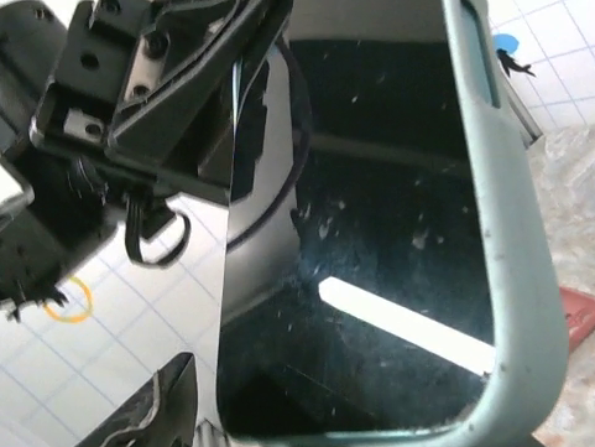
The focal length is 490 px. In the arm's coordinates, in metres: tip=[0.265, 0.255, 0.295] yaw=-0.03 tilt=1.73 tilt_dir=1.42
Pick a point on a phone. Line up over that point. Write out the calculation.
Phone: at (372, 211)
Going straight down, the gripper lands at: (307, 375)
Error right in the picture ~ 0.030 m
Error up in the picture ~ -0.011 m, after correcting for the viewing angle (in raw pixels, the point is above the landing spot)
Picture right, in the arm's axes = (cos(yaw), sin(yaw)) = (cos(-0.03), sin(-0.03)) = (1.000, -0.030)
Picture up, in the arm's axes = (-sin(yaw), cos(yaw)) = (0.030, 1.000)
Move = error right * picture right + error up * picture up = 0.030 * (1.000, -0.030) + (-0.011) * (0.030, 1.000) = (0.030, -0.012) m
Target = tip + move = (0.265, 0.255) + (0.030, -0.012) = (0.295, 0.243) m
Distance to move = sqrt(0.030**2 + (-0.012)**2) = 0.032 m
Lined up before the move (within 0.02 m)? 0.032 >= 0.02, so no
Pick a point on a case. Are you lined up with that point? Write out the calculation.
Case: at (515, 273)
Going straight down, the gripper lands at: (307, 375)
Error right in the picture ~ 0.040 m
Error up in the picture ~ -0.032 m, after correcting for the viewing angle (in raw pixels, the point is above the landing spot)
Picture right, in the arm's axes = (cos(yaw), sin(yaw)) = (cos(-0.03), sin(-0.03)) = (1.000, -0.030)
Picture up, in the arm's axes = (-sin(yaw), cos(yaw)) = (0.030, 1.000)
Move = error right * picture right + error up * picture up = 0.040 * (1.000, -0.030) + (-0.032) * (0.030, 1.000) = (0.039, -0.033) m
Target = tip + move = (0.265, 0.255) + (0.039, -0.033) = (0.304, 0.222) m
Distance to move = sqrt(0.039**2 + (-0.033)**2) = 0.051 m
Lined up (within 0.02 m)? 0.051 >= 0.02, so no
